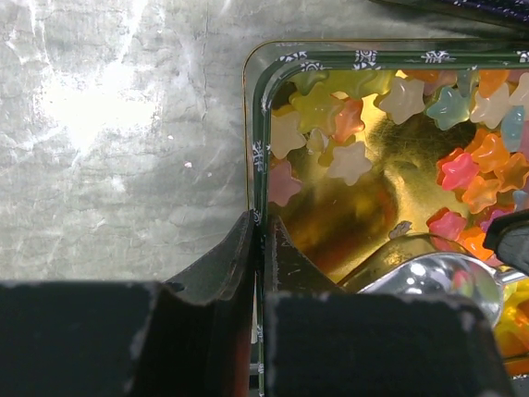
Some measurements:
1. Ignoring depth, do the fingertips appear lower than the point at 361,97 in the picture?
Yes.
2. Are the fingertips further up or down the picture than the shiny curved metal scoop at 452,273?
Up.
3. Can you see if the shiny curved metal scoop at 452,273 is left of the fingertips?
No.
